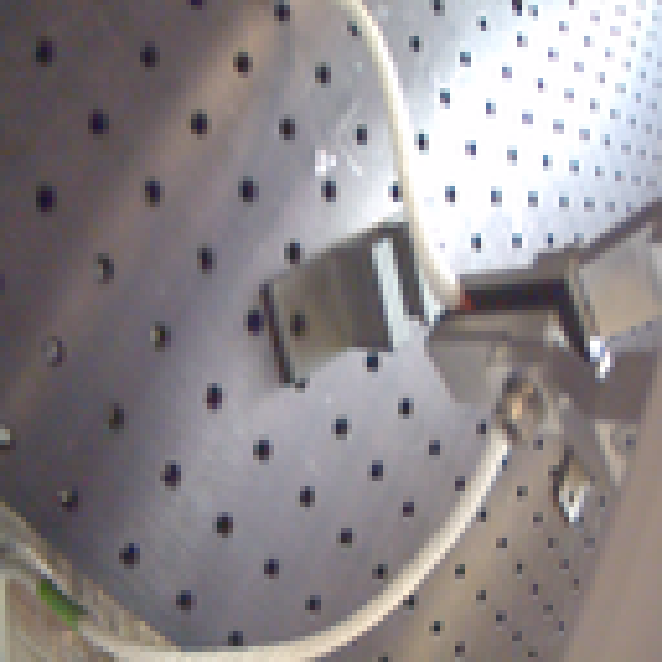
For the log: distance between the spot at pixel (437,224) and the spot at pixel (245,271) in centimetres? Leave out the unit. 9.6
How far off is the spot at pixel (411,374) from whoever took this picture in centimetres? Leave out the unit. 23.5
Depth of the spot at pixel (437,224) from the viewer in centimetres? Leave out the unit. 24.1
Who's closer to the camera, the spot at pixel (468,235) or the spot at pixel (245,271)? spot at pixel (245,271)
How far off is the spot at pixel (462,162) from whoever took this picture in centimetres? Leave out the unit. 25.1
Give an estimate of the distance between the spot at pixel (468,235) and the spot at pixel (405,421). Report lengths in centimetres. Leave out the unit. 7.5
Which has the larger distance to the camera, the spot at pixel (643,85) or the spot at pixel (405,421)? spot at pixel (643,85)
